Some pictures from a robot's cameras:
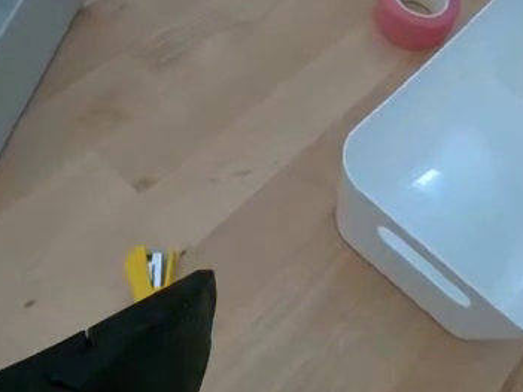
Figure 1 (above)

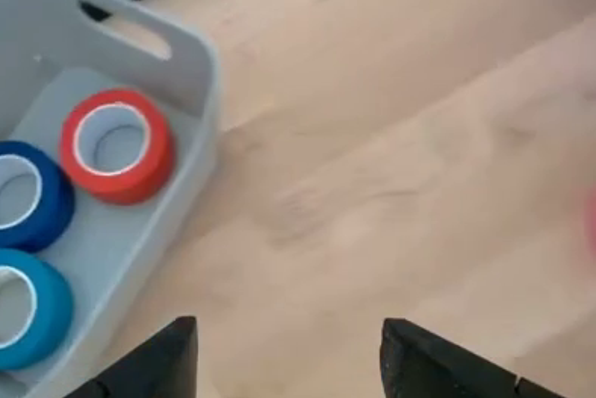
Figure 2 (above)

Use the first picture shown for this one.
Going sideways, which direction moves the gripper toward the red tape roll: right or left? Right
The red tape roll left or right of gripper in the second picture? Left
